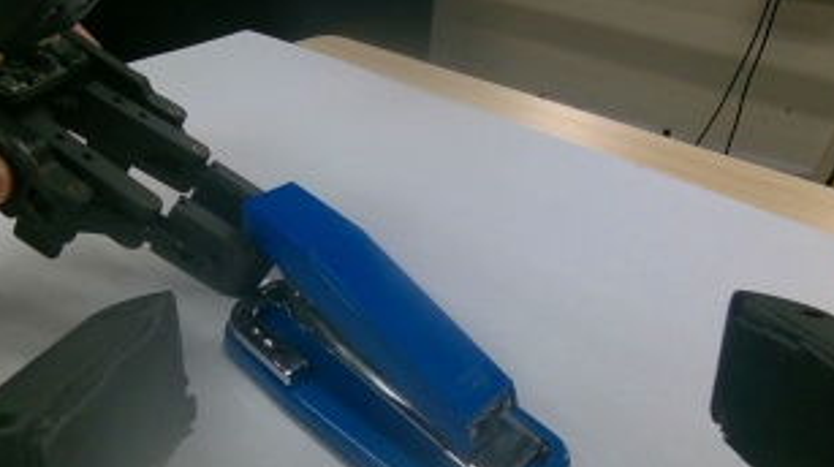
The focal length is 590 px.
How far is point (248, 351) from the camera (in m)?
0.22
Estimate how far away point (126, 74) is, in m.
0.23
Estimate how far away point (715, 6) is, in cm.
120.1
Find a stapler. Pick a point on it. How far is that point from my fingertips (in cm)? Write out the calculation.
Where the fingertips would meet: pixel (442, 310), depth ≈ 11.2 cm
Stapler: pixel (354, 351), depth ≈ 19.4 cm
Forward = object depth - fingertip depth = 19.4 - 11.2 = 8.2 cm
Right of the fingertips ≈ -2.2 cm
Down from the fingertips ≈ 1.8 cm
Total distance = √(forward² + right² + down²) = √(8.2² + (-2.2)² + 1.8²) = 8.7 cm
